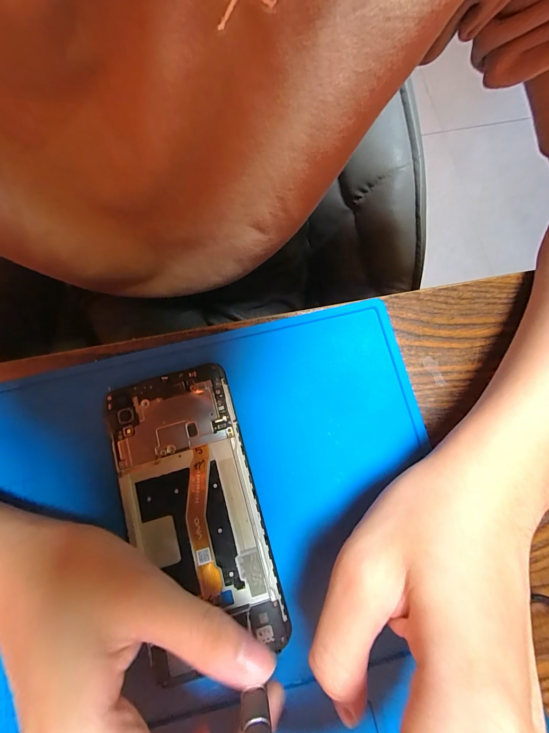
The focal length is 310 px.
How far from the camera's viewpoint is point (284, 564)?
165 mm

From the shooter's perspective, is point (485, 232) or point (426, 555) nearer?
point (426, 555)

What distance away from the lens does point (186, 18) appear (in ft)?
0.514

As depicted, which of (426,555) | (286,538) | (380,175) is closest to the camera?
(426,555)

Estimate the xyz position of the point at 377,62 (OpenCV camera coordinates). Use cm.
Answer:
(5.0, -14.9, 15.2)

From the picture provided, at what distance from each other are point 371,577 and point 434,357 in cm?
13.5

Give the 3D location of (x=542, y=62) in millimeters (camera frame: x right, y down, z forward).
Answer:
(128, -145, 148)

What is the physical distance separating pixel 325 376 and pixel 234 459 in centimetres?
7.3

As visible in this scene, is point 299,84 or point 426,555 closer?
point 426,555

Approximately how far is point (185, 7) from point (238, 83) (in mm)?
42

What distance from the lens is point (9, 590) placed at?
122 mm

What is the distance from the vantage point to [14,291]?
1.604ft

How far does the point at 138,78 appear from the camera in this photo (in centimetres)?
18.7

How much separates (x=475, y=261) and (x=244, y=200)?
1165 mm

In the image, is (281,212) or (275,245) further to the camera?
(275,245)

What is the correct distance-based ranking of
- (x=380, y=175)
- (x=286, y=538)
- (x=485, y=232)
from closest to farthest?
1. (x=286, y=538)
2. (x=380, y=175)
3. (x=485, y=232)

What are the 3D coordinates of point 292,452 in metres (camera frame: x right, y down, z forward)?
(0.010, 0.050, 0.180)

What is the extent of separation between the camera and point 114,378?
7.28 inches

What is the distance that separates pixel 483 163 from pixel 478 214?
19.6cm

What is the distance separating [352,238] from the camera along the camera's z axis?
45.2cm

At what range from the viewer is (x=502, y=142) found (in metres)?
1.103

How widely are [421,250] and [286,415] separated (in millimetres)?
334

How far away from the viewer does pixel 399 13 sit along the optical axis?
136 millimetres
